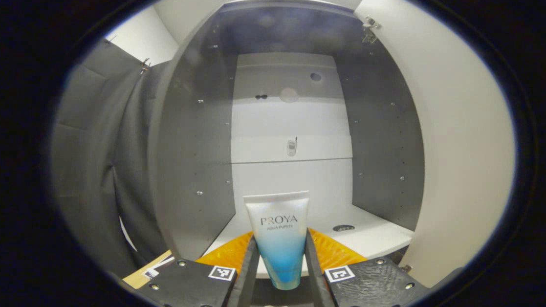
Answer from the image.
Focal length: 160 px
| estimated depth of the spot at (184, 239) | 15.6 cm. |
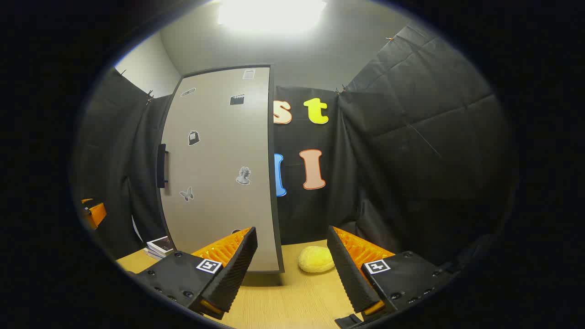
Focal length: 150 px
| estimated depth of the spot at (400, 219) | 49.9 cm. |
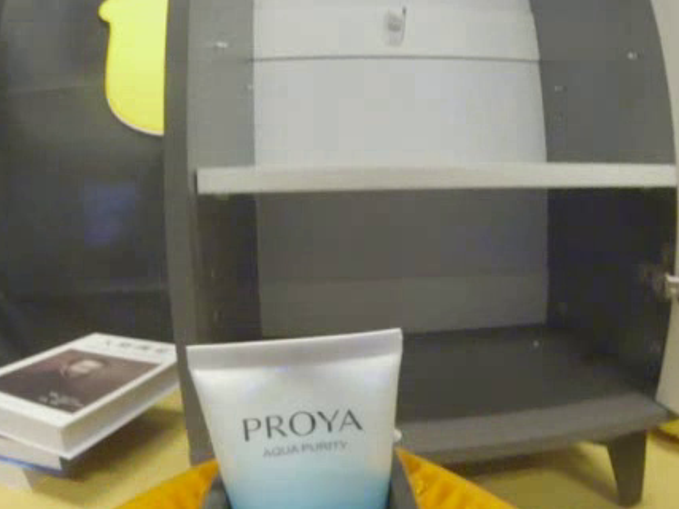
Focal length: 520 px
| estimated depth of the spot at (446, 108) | 62.1 cm. |
